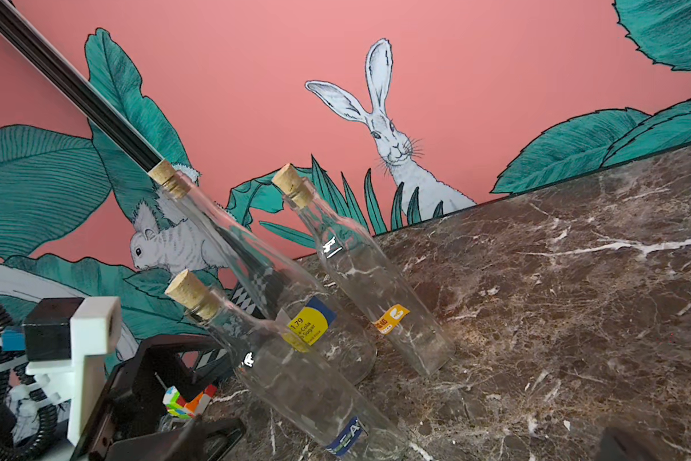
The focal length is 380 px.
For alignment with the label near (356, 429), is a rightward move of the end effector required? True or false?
False
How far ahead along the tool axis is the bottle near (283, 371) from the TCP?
Roughly 0.169 m ahead of the tips.
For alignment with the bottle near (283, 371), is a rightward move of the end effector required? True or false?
False
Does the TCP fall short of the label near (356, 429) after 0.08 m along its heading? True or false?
True
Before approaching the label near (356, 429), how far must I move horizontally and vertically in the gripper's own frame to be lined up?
Shift 0.037 m left and 0.222 m down.
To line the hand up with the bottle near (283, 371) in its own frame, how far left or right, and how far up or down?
You'd move 0.093 m left and 0.153 m down.
